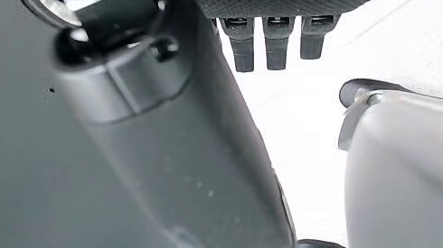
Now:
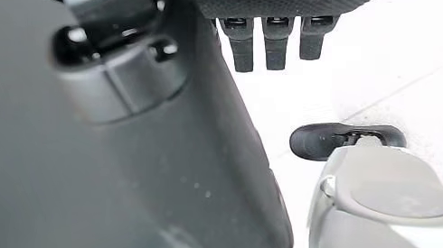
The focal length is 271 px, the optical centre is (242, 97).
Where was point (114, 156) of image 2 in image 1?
on the gripper
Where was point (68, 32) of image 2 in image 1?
on the gripper
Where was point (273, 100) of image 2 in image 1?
hidden
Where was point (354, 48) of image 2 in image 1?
hidden
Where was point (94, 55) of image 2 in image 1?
on the gripper
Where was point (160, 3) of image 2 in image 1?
on the gripper
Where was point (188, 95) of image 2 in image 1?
on the gripper
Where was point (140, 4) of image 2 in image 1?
on the gripper
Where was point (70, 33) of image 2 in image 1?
on the gripper
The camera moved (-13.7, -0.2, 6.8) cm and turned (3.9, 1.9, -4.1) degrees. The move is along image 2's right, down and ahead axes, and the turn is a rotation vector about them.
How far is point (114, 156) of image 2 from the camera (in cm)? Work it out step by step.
Match in image 1: it moves with the camera, so can't triangulate
Depth by eye ≈ 5.8 cm
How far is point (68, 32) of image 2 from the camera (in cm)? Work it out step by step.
Match in image 1: it moves with the camera, so can't triangulate
Depth by eye ≈ 5.3 cm
